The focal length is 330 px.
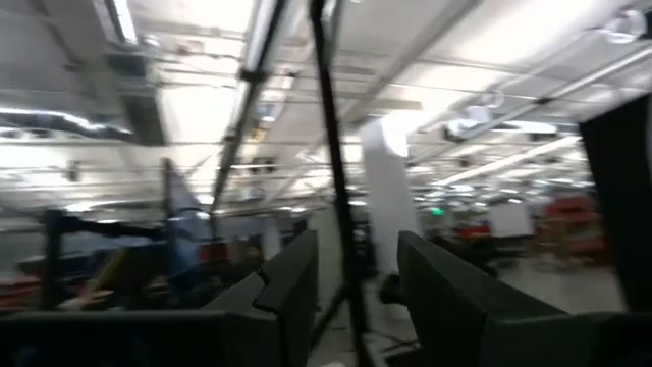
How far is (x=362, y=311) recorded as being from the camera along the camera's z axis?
0.79 metres

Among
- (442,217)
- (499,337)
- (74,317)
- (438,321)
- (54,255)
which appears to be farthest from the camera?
(442,217)

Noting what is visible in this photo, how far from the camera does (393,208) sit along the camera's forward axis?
3.60 m

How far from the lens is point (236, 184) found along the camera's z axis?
14.260 ft

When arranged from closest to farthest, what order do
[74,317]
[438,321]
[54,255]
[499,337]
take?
[74,317], [499,337], [438,321], [54,255]

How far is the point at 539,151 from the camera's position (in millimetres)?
4468

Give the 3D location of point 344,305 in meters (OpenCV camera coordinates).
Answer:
(0.040, 0.295, 0.817)

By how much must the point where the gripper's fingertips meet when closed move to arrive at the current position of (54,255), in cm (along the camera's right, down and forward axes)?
(-82.5, 18.6, 85.8)

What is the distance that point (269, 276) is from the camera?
0.230ft

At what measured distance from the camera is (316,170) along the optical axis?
4385 mm

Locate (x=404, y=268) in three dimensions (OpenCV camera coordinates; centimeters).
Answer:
(2.1, 2.3, 9.2)

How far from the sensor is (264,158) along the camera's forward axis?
170.45 inches

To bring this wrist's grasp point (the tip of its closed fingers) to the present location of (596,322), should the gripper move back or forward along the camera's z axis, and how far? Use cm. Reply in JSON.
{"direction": "back", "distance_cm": 7.3}

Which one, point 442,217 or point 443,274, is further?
point 442,217

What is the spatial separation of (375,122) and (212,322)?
3948 mm

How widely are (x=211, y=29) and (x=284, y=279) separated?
2.76 m

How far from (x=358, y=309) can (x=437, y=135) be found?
3.88 metres

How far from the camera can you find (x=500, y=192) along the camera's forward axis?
4630 millimetres

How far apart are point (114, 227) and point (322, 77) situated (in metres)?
0.86

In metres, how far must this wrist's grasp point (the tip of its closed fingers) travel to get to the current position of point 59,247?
1.20

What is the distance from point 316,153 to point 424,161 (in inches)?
60.24

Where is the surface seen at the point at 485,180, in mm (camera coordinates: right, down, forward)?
(2194, -76, 4604)

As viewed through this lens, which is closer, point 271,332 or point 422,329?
point 271,332

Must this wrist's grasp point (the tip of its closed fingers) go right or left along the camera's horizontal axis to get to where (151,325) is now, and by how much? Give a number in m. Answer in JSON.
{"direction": "left", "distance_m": 0.028}

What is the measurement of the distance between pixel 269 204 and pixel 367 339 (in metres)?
3.73

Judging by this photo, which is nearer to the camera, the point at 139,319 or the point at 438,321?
the point at 139,319

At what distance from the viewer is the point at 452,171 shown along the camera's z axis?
4.58 m
